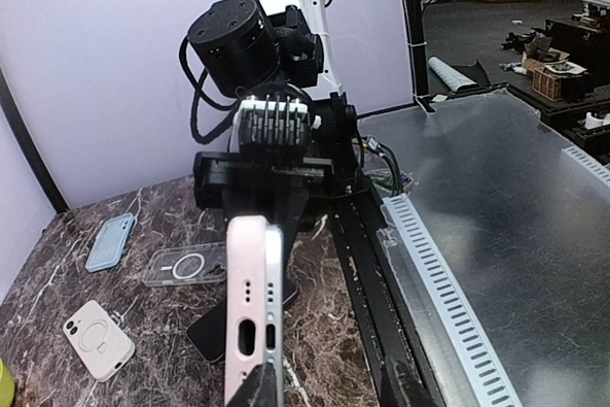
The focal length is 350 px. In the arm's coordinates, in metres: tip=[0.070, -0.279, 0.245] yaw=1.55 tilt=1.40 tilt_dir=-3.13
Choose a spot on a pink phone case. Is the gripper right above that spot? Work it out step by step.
Pink phone case: at (245, 236)
Going straight down, the gripper lands: below the picture
Error right in the picture ≈ -0.021 m
Error up in the picture ≈ 0.033 m
Picture right, in the arm's axes = (cos(yaw), sin(yaw)) = (cos(1.55), sin(1.55)) = (0.021, 1.000)
Picture up, in the arm's axes = (-sin(yaw), cos(yaw)) = (-1.000, 0.021)
Move = error right * picture right + error up * picture up = -0.021 * (0.021, 1.000) + 0.033 * (-1.000, 0.021) = (-0.033, -0.020) m
Goal = tip + move = (0.070, -0.279) + (-0.033, -0.020) = (0.037, -0.299) m
Length of the move = sqrt((-0.033)^2 + (-0.020)^2) = 0.039 m
Lined up (within 0.02 m)? 0.039 >= 0.02, so no
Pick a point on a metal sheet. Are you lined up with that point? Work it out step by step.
Metal sheet: at (551, 257)
Going straight down, the gripper lands: below the picture
Error right in the picture ≈ 0.251 m
Error up in the picture ≈ 0.222 m
Picture right, in the arm's axes = (cos(yaw), sin(yaw)) = (cos(1.55), sin(1.55)) = (0.021, 1.000)
Picture up, in the arm's axes = (-sin(yaw), cos(yaw)) = (-1.000, 0.021)
Move = error right * picture right + error up * picture up = 0.251 * (0.021, 1.000) + 0.222 * (-1.000, 0.021) = (-0.217, 0.256) m
Goal = tip + move = (0.070, -0.279) + (-0.217, 0.256) = (-0.147, -0.023) m
Length of the move = sqrt((-0.217)^2 + 0.256^2) = 0.336 m
Lined up (within 0.02 m)? 0.336 >= 0.02, so no
